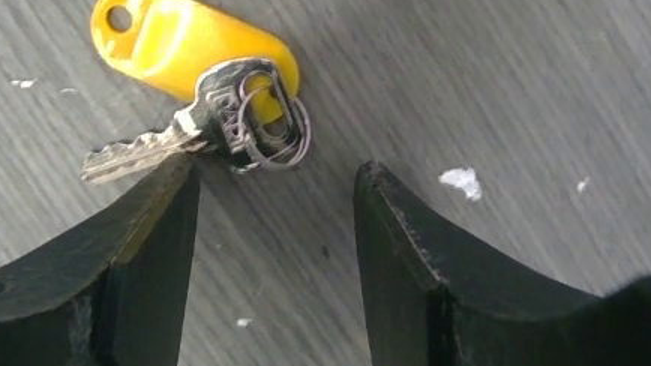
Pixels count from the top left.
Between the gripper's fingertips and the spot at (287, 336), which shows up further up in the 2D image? the gripper's fingertips
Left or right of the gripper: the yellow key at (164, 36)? left
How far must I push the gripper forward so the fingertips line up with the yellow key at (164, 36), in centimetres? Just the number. 2.1
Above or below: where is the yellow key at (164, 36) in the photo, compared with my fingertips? above
